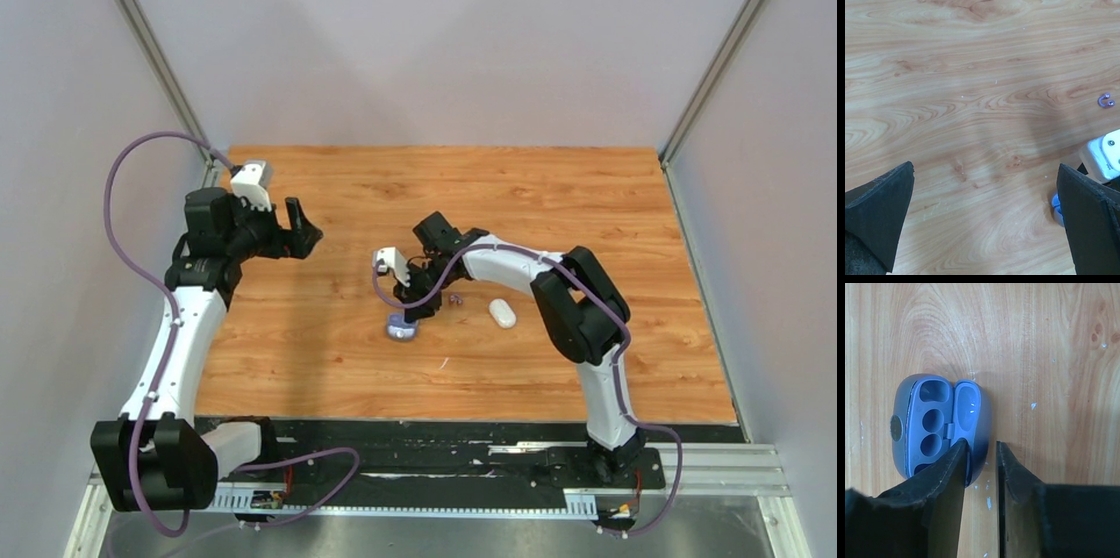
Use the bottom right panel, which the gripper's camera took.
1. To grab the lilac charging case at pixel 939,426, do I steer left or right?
Left.
